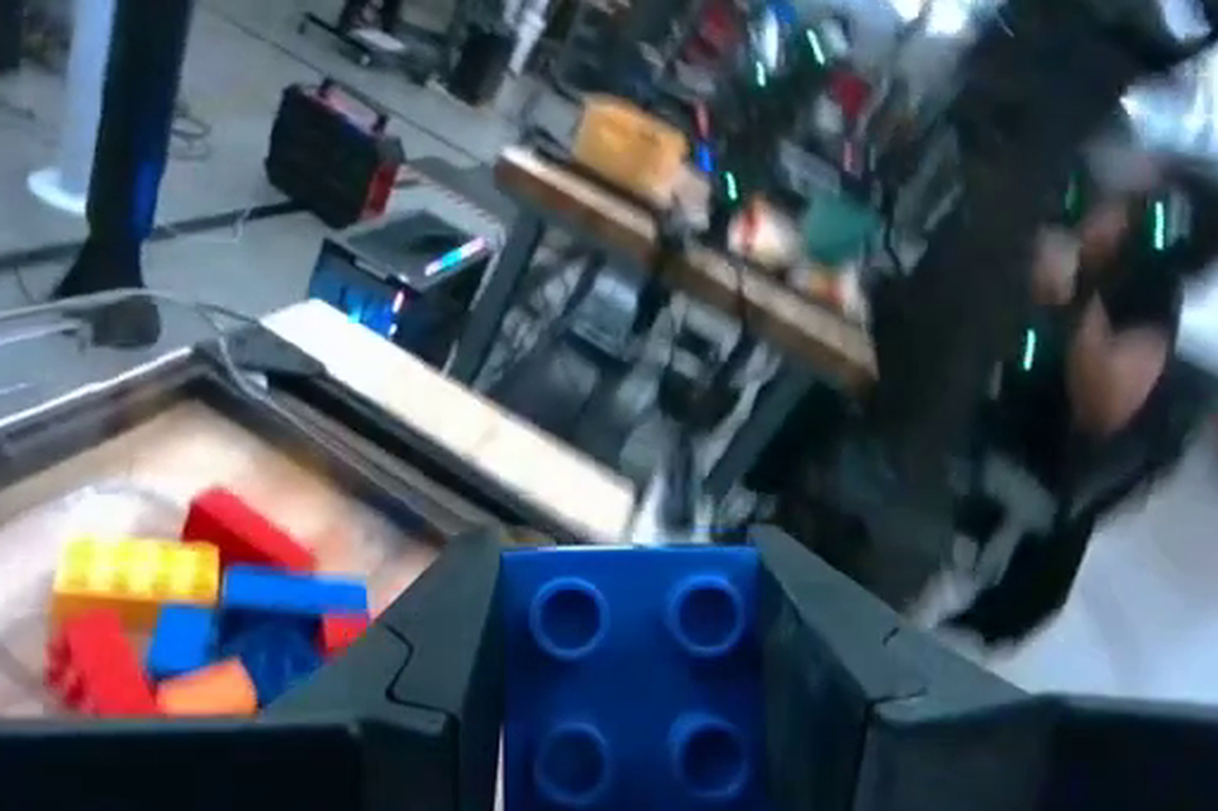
Is the small blue block @ column 181, row 645's width bigger than 0.01 m?
Yes
what is distance of the small blue block @ column 181, row 645 to the camera
Reply in plain English.
It's 0.306 m away.
